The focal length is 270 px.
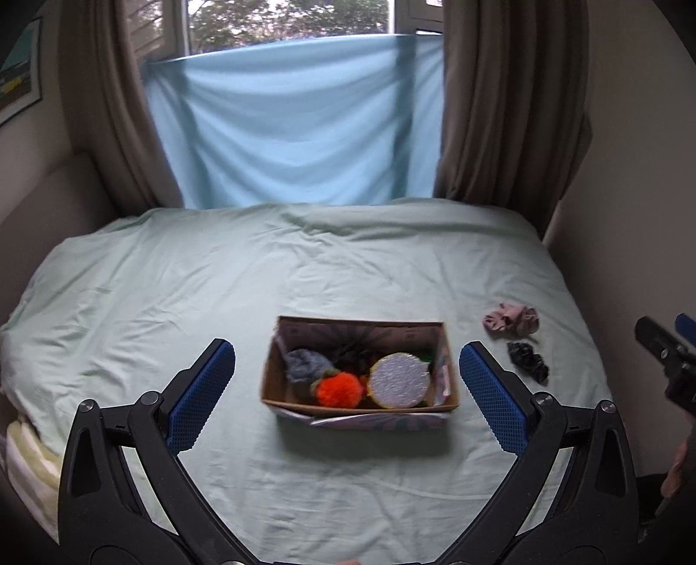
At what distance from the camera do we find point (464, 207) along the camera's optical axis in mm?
832

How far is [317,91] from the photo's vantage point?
0.85 m

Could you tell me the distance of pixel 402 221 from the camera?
0.80 meters

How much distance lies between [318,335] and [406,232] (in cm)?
43.5

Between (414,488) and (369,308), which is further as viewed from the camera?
(369,308)

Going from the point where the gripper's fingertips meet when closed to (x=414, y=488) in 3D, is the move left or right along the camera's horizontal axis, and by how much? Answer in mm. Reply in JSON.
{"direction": "right", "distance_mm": 114}

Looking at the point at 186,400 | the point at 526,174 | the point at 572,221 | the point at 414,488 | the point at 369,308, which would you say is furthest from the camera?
the point at 526,174

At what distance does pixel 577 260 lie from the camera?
2.385 feet

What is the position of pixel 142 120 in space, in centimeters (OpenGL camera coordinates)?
(-84.6, 60.6, -73.5)

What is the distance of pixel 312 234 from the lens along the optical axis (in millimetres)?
813

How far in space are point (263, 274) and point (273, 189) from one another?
573 millimetres

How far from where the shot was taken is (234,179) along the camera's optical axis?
3.628ft

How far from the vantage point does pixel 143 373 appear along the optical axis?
473 millimetres

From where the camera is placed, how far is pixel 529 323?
510 mm

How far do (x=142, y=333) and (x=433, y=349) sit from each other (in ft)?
2.41

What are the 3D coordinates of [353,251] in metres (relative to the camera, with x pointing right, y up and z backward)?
(0.015, 0.045, -0.761)

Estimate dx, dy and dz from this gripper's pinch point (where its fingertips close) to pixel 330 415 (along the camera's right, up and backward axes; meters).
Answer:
(-0.027, -0.195, -0.242)

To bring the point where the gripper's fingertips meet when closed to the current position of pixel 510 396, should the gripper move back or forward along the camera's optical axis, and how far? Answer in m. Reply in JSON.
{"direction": "back", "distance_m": 0.061}

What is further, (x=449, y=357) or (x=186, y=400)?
(x=449, y=357)

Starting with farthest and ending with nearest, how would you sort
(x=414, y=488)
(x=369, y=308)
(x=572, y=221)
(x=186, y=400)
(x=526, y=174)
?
(x=526, y=174) → (x=572, y=221) → (x=369, y=308) → (x=414, y=488) → (x=186, y=400)

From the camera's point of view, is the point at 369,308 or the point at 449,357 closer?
the point at 449,357

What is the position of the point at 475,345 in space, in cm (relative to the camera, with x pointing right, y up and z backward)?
(5.5, -3.4, -10.3)

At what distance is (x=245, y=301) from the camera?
2.106 ft

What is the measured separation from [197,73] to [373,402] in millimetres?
1275

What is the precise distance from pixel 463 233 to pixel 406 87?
23.03 inches

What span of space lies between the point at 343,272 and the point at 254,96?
78.7 centimetres

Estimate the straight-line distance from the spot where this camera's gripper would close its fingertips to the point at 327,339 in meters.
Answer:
0.41
